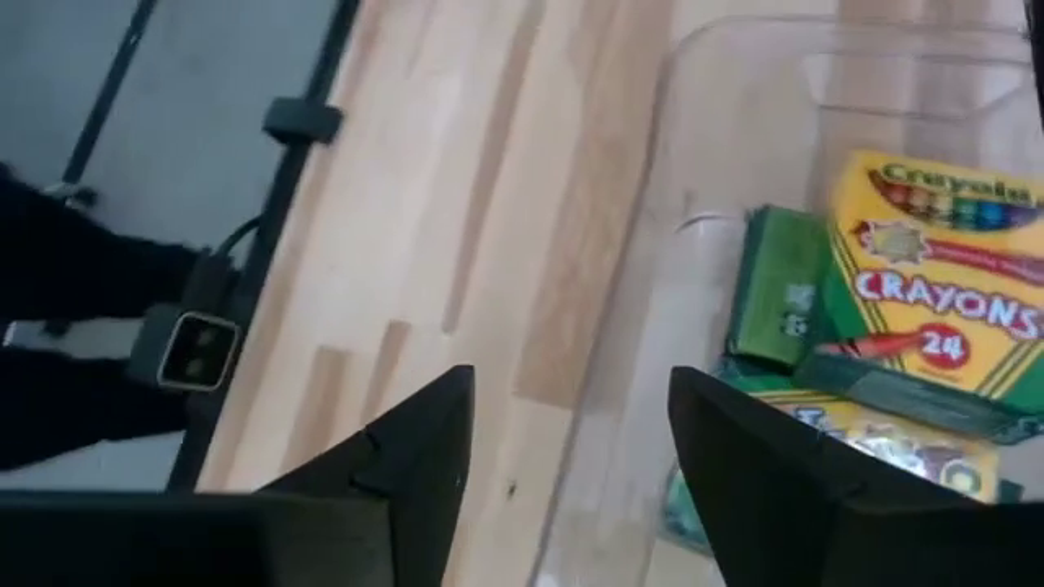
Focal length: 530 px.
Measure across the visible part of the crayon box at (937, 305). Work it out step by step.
Actual span ~ 9.9 cm
Opposite edges: (914, 419), (965, 168)
Span in pixels = sqrt((965 - 914)**2 + (419 - 168)**2) = 256 px
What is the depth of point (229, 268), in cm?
34.5
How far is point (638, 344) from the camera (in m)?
0.29
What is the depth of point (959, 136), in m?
0.28
